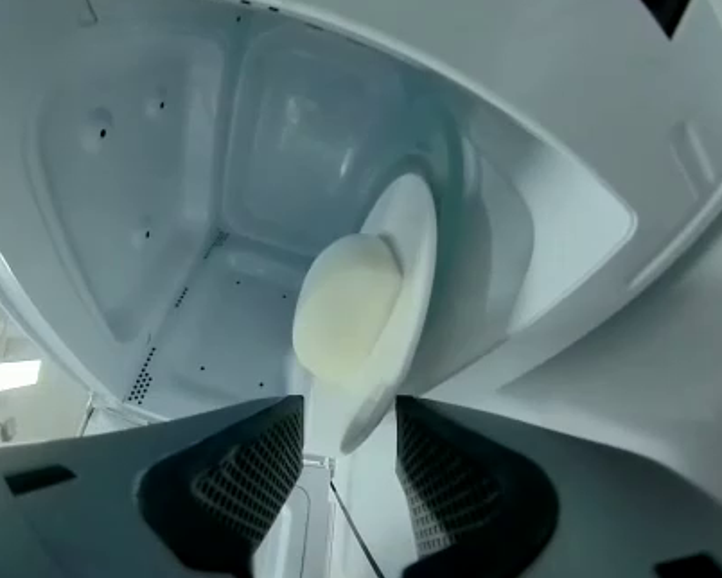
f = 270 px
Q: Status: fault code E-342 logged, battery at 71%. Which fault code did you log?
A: E-342
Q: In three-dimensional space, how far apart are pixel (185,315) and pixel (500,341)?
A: ~30.2 cm.
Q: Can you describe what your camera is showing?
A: Two dark-padded gripper fingers are at a white dish-like piece with a cream-colored rounded object, in front of a white cavity with small holes in its walls.
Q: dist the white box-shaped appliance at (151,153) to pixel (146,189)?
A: ~3.1 cm.
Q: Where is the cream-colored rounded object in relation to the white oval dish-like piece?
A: The cream-colored rounded object is against the white oval dish-like piece.
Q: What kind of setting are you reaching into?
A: A white, box-like cavity with small holes
